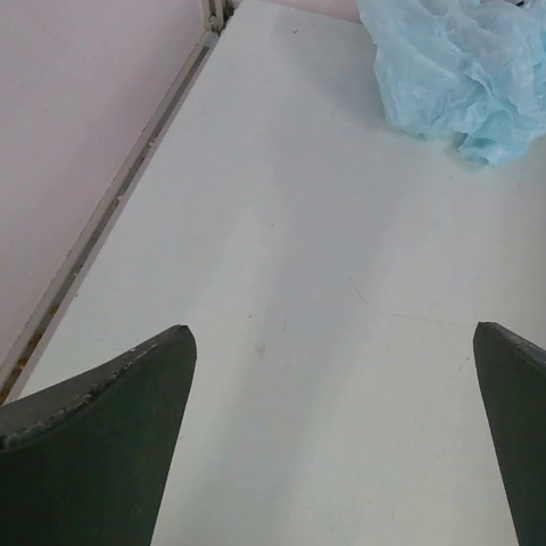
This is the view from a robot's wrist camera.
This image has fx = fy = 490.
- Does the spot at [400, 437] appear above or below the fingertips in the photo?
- In the photo, the spot at [400, 437] is below the fingertips.
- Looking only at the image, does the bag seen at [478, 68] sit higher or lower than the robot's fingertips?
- The bag seen at [478, 68] is higher in the image.
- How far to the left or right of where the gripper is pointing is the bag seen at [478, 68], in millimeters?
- Roughly 139mm to the right for the bag seen at [478, 68].
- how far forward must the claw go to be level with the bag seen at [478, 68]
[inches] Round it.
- Roughly 15in.
